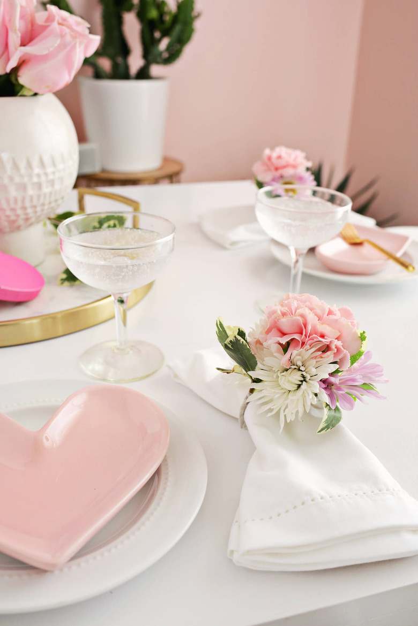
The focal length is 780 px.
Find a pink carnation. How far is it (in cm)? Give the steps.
Pixel: (307, 330)
Opposite edges: (259, 325), (359, 337)
Apparent size = sqrt((359 - 259)^2 + (337 - 325)^2) = 101 px
Real size: about 7.4 cm
Distance from the camera = focal length * real size / apparent size = 780 * 7.4 / 101 = 57.1 cm
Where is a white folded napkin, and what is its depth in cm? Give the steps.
Pixel: (246, 225)
Opposite edges: (200, 227), (375, 221)
Apparent size = sqrt((375 - 200)^2 + (227 - 221)^2) = 175 px
Real size: about 22.3 cm
Distance from the camera = focal length * real size / apparent size = 780 * 22.3 / 175 = 99.4 cm
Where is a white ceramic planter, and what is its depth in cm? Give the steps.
Pixel: (126, 121)
Opposite edges: (108, 79), (147, 169)
Apparent size = sqrt((147 - 108)^2 + (169 - 79)^2) = 98 px
Real size: about 21.0 cm
Distance from the camera = focal length * real size / apparent size = 780 * 21.0 / 98 = 167.1 cm
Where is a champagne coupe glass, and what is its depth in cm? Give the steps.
Pixel: (118, 273)
Opposite edges: (114, 212), (122, 381)
Apparent size = sqrt((122 - 114)^2 + (381 - 212)^2) = 169 px
Real size: about 14.6 cm
Distance from the camera = focal length * real size / apparent size = 780 * 14.6 / 169 = 67.4 cm
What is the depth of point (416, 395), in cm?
64.9
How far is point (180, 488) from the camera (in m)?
0.536
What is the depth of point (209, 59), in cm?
190.7
